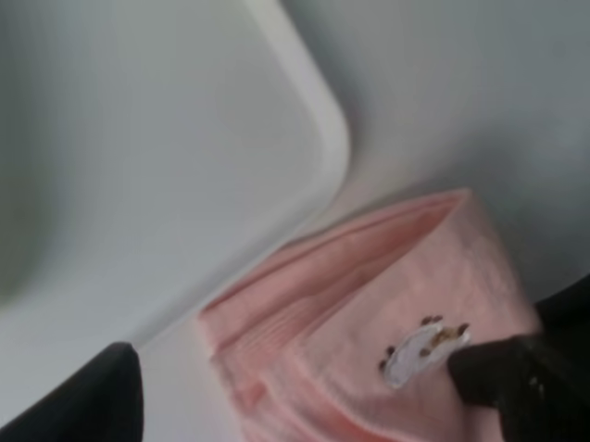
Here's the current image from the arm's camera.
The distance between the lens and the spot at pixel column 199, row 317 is 239mm.
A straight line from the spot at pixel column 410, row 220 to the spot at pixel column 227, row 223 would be 81mm long.
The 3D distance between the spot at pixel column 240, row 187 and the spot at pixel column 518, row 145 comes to 143mm.
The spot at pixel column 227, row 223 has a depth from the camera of 239mm.
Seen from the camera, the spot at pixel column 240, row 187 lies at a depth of 240mm.
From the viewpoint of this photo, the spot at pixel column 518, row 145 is 282mm away.
